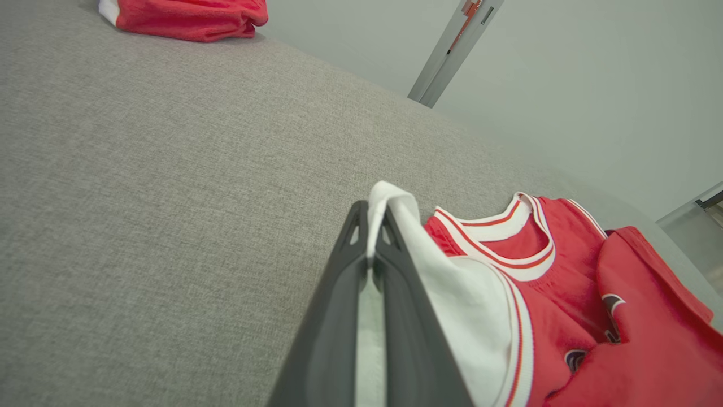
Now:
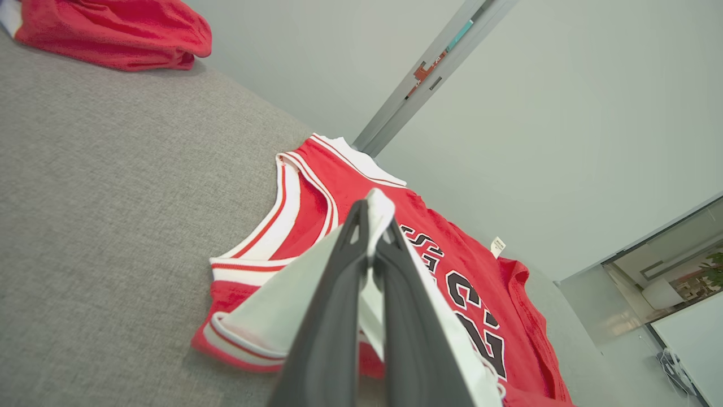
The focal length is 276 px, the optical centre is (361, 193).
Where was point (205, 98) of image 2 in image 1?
[272, 57]
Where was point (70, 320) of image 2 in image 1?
[212, 223]
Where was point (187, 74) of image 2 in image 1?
[252, 41]
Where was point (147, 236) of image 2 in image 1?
[255, 161]
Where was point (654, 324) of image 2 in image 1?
out of view
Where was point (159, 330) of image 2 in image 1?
[282, 231]
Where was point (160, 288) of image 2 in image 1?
[275, 200]
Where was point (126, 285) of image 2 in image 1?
[248, 197]
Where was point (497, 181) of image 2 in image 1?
[572, 114]
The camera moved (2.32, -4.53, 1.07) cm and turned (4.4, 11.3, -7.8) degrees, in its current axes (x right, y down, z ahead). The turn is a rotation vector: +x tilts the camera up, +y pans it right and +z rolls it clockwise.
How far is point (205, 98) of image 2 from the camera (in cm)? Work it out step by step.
In image 1: (272, 57)
Lens distortion: small
Corrected for the turn = (272, 57) rotated by (-4.4, -11.3, 7.8) degrees = (231, 58)
Parallax in y = 58 - 98 = -40 px
Pixels from centre = 58 - 193 = -135 px
Depth = (focal length * move down - pixels from centre * move ahead) / parallax = (276 * (-4.53) - (-135) * 1.07) / (-40) = (-1250.28 - (-144.45)) / (-40) = -1105.83 / (-40) = 27.6 cm
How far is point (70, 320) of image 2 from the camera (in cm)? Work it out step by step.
In image 1: (212, 223)
Lens distortion: too large to triangulate
Depth ≈ 11.9 cm
